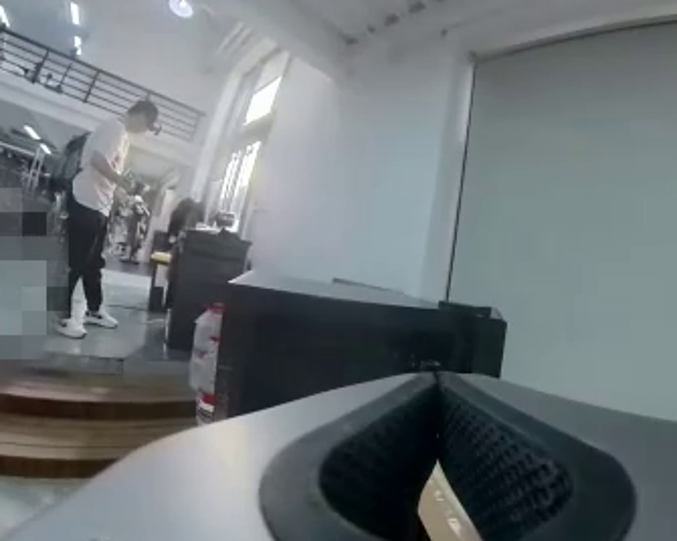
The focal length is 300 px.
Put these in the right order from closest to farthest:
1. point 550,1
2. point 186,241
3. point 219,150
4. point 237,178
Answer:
point 550,1, point 186,241, point 237,178, point 219,150

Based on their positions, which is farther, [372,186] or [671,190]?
[372,186]

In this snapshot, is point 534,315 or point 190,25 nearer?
point 534,315

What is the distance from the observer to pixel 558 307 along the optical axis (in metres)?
1.23

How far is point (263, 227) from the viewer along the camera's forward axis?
10.849 ft

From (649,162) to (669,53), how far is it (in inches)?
27.84

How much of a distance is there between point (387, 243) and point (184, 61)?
23.261 ft

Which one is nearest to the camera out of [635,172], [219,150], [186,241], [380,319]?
[380,319]

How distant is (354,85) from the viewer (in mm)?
2423

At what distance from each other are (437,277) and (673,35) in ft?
6.60

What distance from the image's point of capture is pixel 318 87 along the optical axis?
9.684 ft

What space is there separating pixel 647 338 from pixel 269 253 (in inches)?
117.82

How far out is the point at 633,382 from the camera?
923 millimetres

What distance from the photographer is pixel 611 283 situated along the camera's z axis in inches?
40.73

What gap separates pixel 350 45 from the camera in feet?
7.94

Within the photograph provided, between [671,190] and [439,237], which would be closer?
[671,190]

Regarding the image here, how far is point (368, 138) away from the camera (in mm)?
2140

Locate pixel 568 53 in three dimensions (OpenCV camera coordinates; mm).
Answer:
(1299, -1310, 1188)

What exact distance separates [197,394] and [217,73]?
7.22 m

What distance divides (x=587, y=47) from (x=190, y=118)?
760.4 cm

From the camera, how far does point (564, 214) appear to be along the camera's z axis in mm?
1226

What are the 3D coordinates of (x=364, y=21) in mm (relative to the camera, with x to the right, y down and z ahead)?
(86, -2060, 2090)

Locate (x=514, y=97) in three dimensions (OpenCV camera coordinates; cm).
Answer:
(103.2, -107.2, 147.5)
